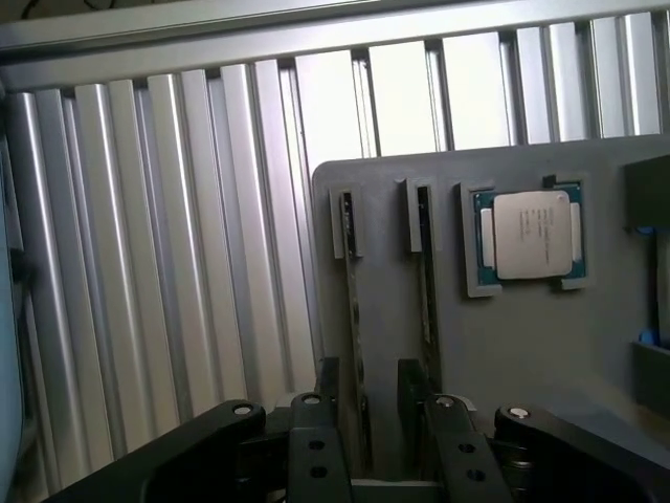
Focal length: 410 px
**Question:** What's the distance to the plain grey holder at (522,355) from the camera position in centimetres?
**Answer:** 22 cm

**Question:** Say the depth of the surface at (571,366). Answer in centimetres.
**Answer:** 22 cm

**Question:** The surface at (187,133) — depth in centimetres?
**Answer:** 23 cm

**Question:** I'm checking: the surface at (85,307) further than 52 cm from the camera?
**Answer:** No

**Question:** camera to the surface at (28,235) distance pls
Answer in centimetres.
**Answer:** 23 cm

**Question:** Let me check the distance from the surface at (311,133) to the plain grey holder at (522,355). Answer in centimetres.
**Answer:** 16 cm

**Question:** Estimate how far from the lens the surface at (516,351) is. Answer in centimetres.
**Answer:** 22 cm

